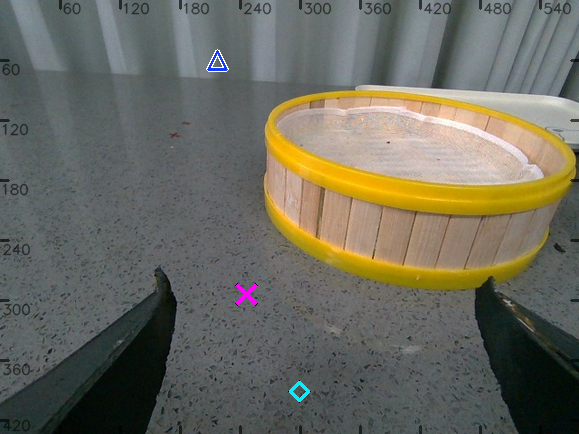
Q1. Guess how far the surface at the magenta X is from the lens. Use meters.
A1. about 0.206 metres

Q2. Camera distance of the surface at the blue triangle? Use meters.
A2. about 0.721 metres

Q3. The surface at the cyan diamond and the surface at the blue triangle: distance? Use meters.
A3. about 0.708 metres

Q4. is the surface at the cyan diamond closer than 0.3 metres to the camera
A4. yes

